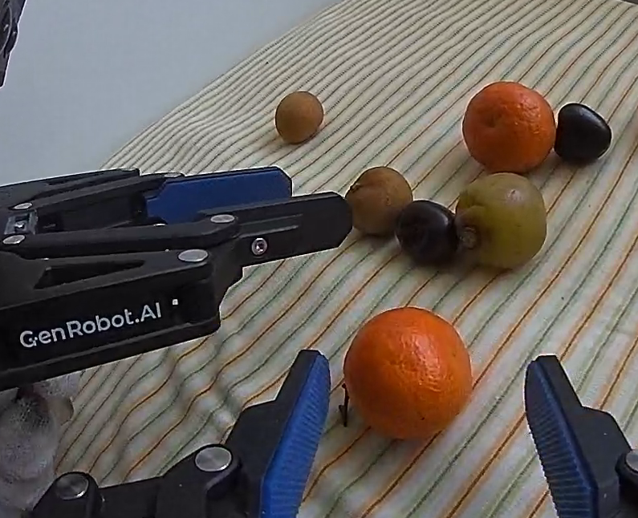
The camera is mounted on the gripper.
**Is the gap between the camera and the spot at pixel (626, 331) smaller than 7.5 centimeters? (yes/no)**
No.

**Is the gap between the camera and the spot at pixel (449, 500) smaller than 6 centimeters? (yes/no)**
No.

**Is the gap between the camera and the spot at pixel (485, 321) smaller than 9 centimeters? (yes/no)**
No.

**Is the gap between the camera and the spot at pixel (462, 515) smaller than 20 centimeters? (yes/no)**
Yes.

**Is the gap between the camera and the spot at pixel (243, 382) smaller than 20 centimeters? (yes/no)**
Yes.

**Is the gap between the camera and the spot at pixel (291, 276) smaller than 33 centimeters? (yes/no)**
Yes.

